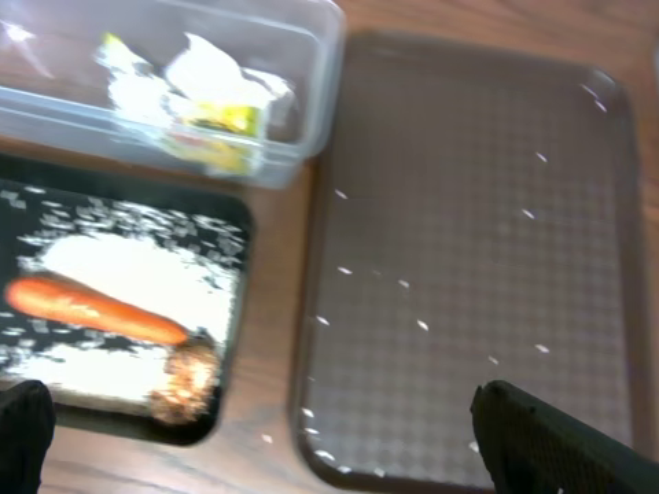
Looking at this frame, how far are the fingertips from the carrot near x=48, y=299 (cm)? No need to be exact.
29 cm
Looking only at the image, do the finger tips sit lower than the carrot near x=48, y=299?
yes
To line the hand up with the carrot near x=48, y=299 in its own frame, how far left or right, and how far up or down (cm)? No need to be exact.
16 cm to the left, 11 cm down
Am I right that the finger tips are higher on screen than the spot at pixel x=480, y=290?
no
